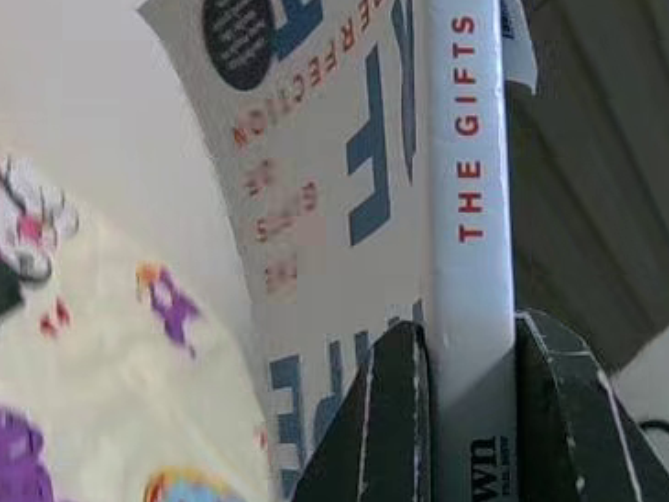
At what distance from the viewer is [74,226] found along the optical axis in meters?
0.881

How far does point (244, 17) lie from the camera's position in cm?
19.6

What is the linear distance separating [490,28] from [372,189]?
55mm

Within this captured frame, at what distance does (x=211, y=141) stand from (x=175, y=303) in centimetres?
77.2

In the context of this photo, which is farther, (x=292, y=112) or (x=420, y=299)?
(x=292, y=112)

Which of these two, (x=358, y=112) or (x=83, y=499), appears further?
(x=83, y=499)

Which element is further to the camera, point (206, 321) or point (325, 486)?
point (206, 321)

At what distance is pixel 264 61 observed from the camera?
0.192m

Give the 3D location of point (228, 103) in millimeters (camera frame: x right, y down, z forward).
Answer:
(-29, -40, 208)

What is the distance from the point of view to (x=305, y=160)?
18.0cm

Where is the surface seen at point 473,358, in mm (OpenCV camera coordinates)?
(17, 13, 90)

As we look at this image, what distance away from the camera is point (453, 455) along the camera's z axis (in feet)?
0.288

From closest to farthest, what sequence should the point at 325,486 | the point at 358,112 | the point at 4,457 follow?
1. the point at 325,486
2. the point at 358,112
3. the point at 4,457

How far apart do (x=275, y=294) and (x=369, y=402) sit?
113 mm

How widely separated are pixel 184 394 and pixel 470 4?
2.653ft

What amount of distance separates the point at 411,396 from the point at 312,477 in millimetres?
14

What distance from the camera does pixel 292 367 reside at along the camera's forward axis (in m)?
0.186

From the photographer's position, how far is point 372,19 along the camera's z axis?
0.499 feet

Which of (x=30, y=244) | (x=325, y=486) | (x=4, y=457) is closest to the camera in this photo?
(x=325, y=486)

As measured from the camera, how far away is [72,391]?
69.6 cm

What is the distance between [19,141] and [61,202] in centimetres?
8.0

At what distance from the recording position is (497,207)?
0.094m

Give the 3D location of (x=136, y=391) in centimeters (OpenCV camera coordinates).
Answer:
(-19.7, 14.0, 78.2)
